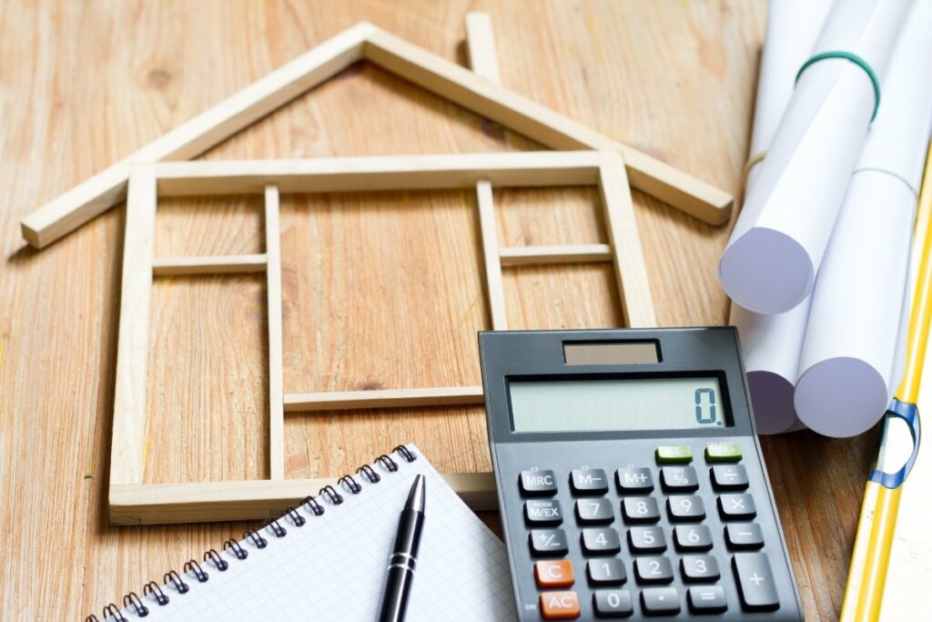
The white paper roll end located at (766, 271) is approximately 1.5 inches in width.
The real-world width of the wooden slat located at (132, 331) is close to 0.4 inches.
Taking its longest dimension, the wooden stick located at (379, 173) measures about 8.0 inches.
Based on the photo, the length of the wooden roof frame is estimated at 13.3 inches.
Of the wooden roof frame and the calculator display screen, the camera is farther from the wooden roof frame.
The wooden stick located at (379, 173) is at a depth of 29.0 inches.
